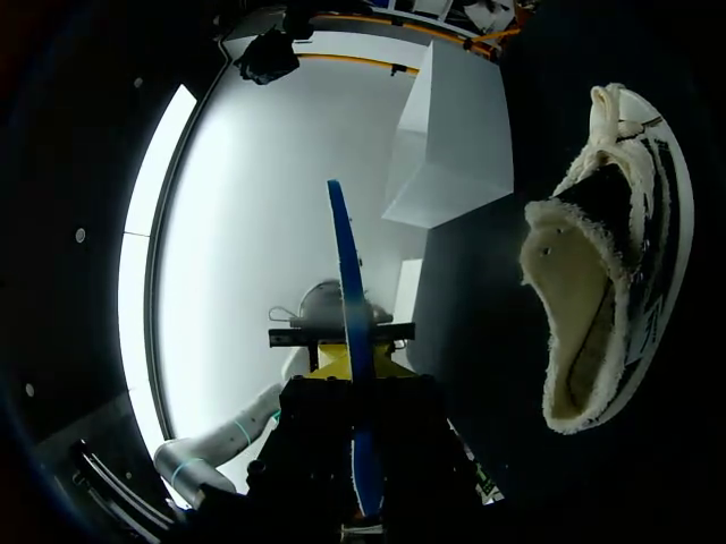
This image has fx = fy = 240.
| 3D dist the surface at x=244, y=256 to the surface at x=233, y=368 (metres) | 0.82 |
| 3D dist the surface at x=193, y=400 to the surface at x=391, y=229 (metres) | 2.11 |
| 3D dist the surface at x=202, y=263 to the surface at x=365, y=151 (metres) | 1.37 |
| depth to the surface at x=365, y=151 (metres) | 1.47 |
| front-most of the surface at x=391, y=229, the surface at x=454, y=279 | surface at x=454, y=279 |
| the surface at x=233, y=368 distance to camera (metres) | 1.44 |
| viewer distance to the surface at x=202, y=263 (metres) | 1.41 |
